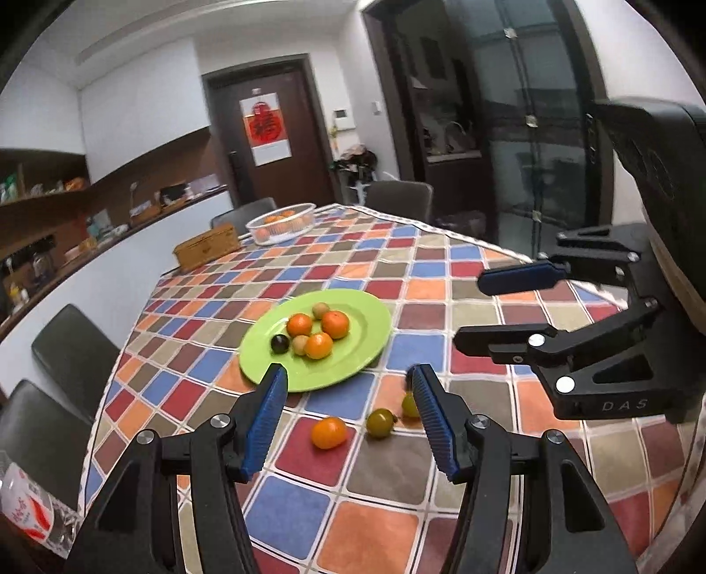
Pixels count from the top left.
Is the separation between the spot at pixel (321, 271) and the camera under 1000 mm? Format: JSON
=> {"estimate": true}
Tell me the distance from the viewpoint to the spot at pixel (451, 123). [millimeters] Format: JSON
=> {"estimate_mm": 2403}
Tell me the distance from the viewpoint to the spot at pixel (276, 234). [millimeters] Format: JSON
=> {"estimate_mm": 864}
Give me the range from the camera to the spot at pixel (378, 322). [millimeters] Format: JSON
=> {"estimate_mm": 363}
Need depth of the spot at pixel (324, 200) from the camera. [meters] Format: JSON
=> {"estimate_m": 2.502}
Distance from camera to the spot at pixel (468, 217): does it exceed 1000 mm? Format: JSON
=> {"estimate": true}
